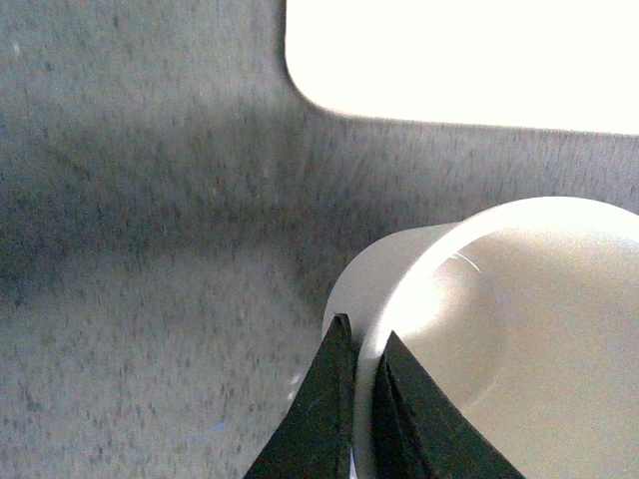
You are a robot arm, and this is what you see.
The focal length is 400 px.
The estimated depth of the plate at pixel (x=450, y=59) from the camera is 23 centimetres.
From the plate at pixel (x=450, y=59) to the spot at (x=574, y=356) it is 18 centimetres.
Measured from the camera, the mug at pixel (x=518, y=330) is 16 centimetres away.
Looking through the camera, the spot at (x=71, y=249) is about 19 centimetres away.
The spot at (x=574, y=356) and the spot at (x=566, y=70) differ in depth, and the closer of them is the spot at (x=574, y=356).
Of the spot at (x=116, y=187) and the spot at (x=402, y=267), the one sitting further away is the spot at (x=116, y=187).
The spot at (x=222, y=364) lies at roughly 19 centimetres from the camera.
